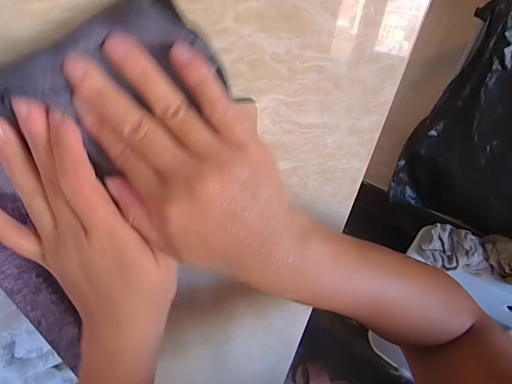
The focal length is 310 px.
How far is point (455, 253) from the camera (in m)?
0.803
